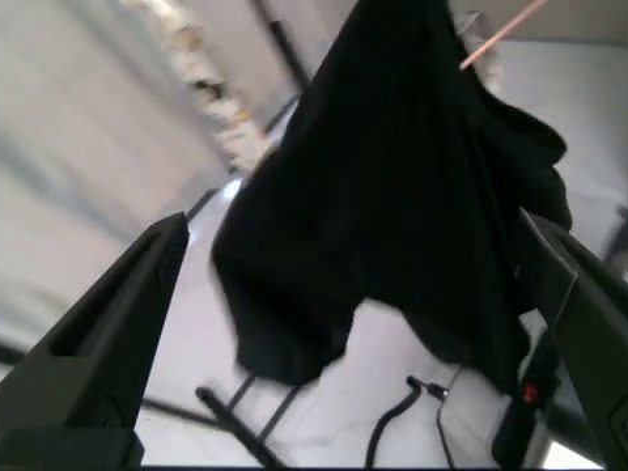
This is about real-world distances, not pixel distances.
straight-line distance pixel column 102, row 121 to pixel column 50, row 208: 1.1 feet
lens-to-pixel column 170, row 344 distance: 4.8 feet
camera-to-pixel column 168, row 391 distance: 4.5 feet
